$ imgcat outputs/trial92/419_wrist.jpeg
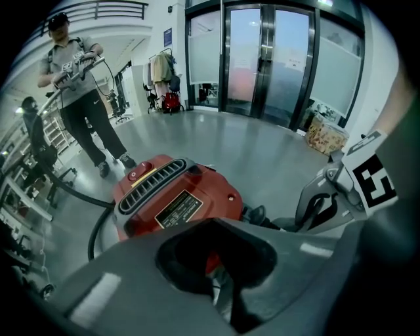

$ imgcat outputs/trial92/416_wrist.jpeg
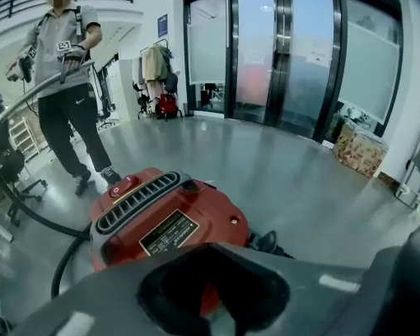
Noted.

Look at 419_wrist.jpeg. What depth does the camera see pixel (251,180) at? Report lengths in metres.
Approximately 0.73 m
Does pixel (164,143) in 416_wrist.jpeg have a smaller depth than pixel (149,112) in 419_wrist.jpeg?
Yes
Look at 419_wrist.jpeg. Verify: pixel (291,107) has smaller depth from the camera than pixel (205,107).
Yes
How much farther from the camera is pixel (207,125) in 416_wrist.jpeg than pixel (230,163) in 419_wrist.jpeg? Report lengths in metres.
1.00 m
